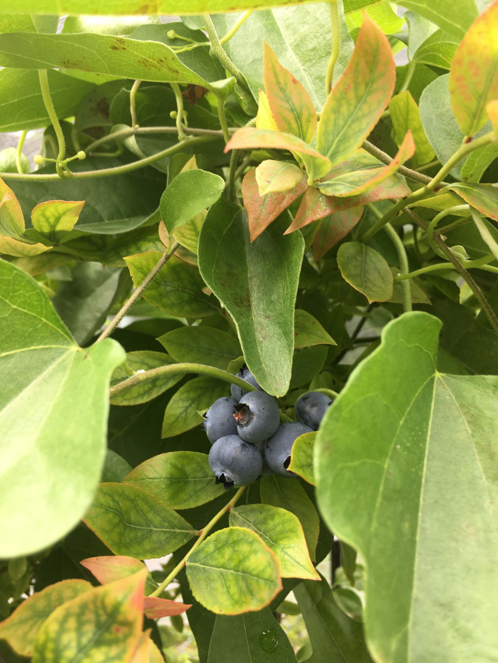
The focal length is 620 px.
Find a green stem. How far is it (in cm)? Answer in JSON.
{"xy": [178, 369], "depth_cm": 16.5}
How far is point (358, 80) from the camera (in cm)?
14.0
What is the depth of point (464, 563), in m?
0.131
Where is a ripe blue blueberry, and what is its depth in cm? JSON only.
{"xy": [234, 461], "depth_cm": 16.4}
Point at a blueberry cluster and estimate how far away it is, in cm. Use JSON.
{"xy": [255, 433], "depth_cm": 16.5}
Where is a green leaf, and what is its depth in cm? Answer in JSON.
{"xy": [254, 287], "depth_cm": 16.9}
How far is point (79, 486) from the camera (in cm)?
11.5
